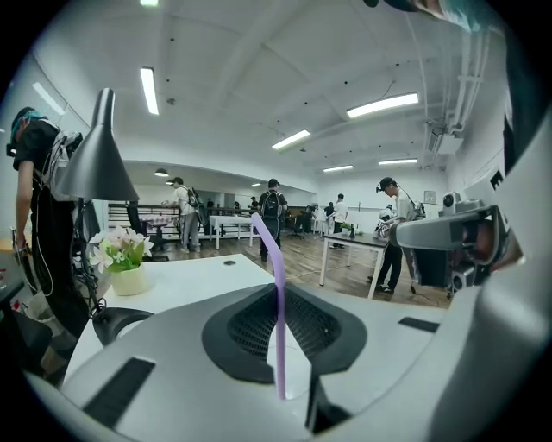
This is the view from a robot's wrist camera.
- Need the camera-distance difference: the surface at <313, 108> minus the surface at <327, 281>.
A) 0.33 metres
B) 0.69 metres
C) 1.48 metres
- B) 0.69 metres
- Which is closer: the surface at <337, 270>, the surface at <268, 176>?
A) the surface at <337, 270>
B) the surface at <268, 176>
- A) the surface at <337, 270>
- distance camera the surface at <155, 232>
A) 1.86 metres
B) 2.88 metres
- A) 1.86 metres
- Is the surface at <353, 238> set back farther from the camera than the surface at <389, 162>?
A) No
B) Yes
- A) No
